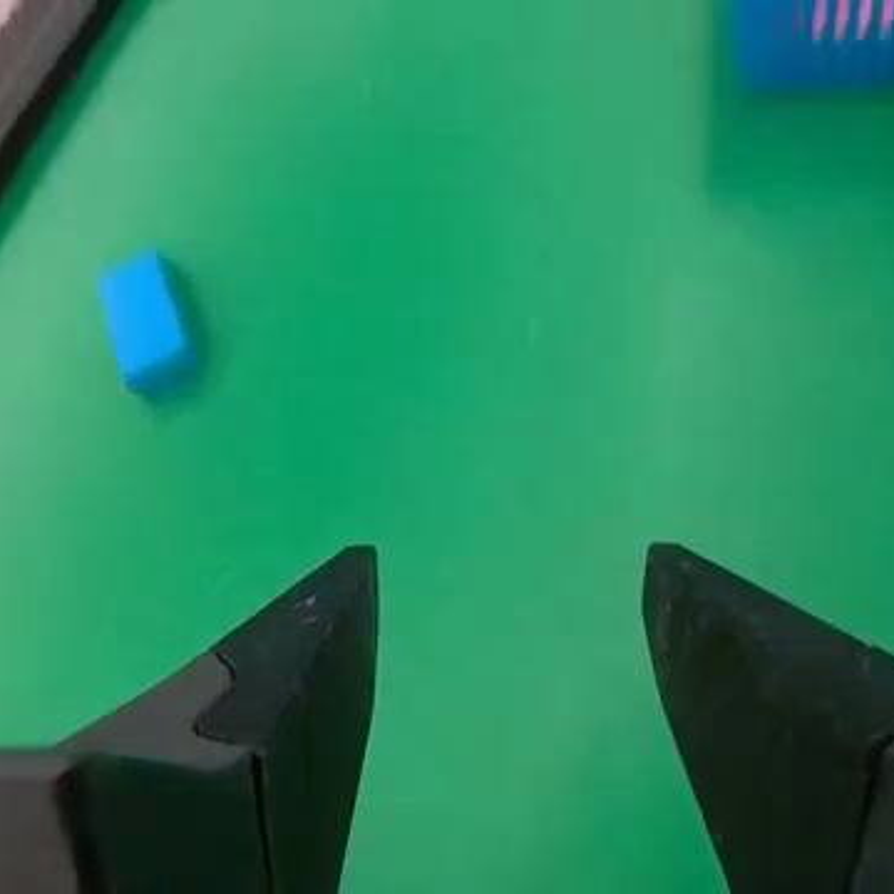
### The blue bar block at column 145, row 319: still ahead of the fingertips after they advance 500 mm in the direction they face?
no

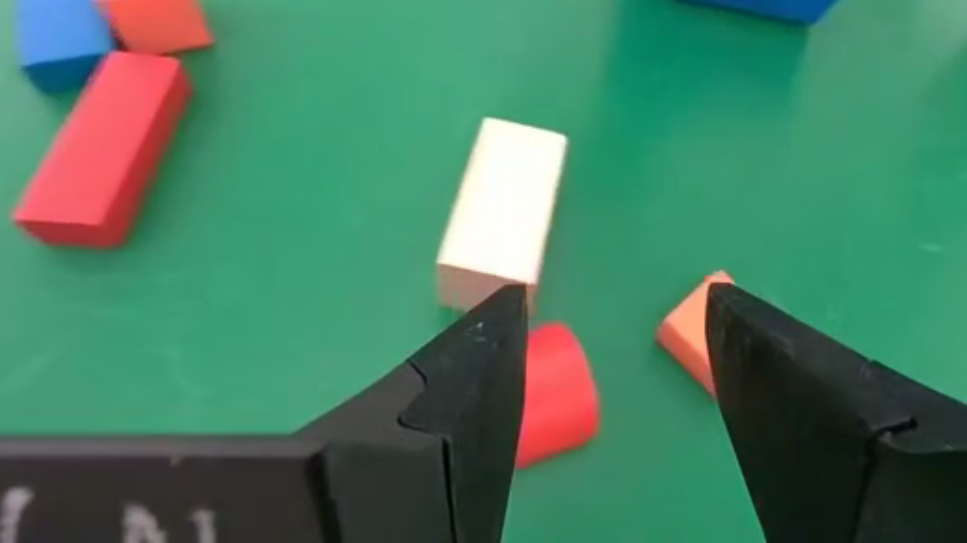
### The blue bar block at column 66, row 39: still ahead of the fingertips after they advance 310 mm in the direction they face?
no

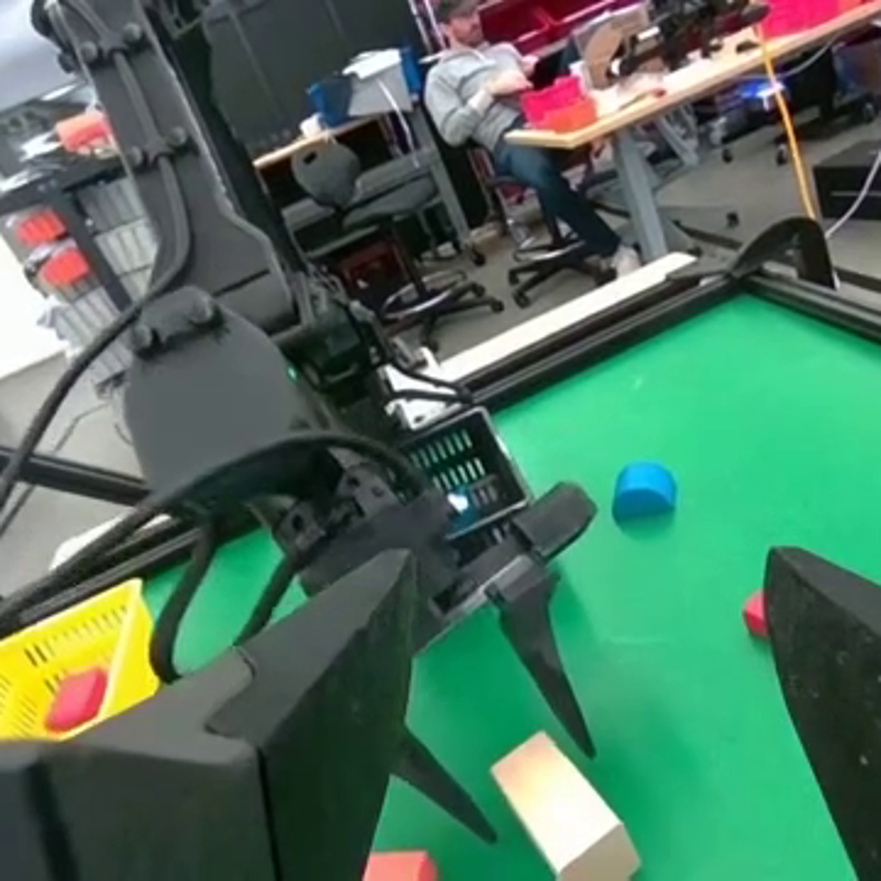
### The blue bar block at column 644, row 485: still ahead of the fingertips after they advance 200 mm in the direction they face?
yes

